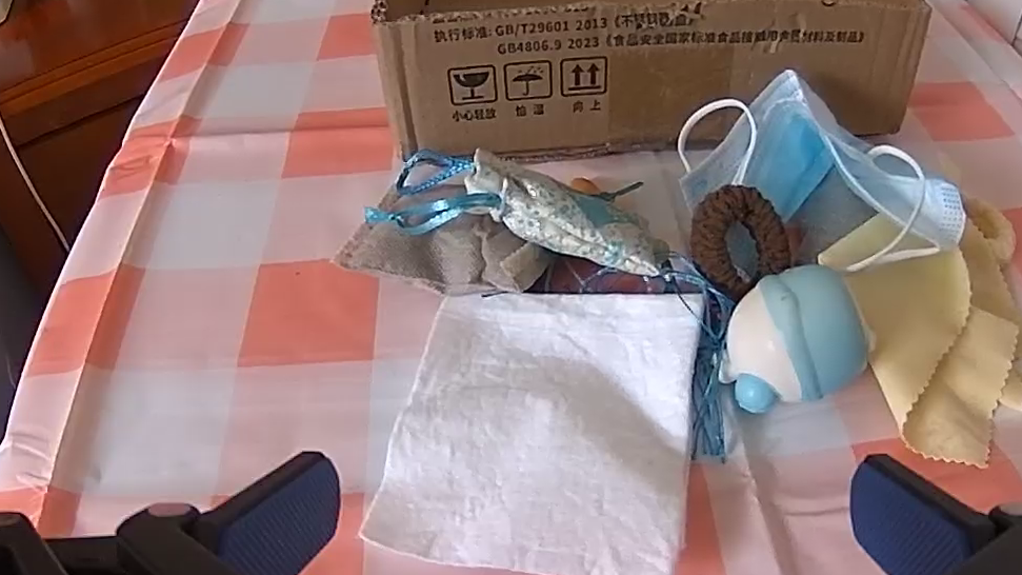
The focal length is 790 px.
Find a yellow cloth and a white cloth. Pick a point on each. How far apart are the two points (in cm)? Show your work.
Yellow cloth: at (941, 347), depth ≈ 26.8 cm
White cloth: at (547, 435), depth ≈ 24.7 cm
Gap in the image plane ≈ 14.4 cm
Depth gap = 26.8 − 24.7 = 2.1 cm
Distance = √(gap in the image plane² + depth gap²) = √(14.4² + 2.1²) = 14.6 cm
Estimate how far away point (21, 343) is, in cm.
58.2
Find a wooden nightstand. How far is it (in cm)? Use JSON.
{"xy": [78, 31], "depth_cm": 58.7}
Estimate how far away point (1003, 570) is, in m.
0.076
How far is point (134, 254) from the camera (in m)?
0.313
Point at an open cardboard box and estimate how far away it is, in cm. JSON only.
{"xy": [654, 73], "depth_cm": 33.8}
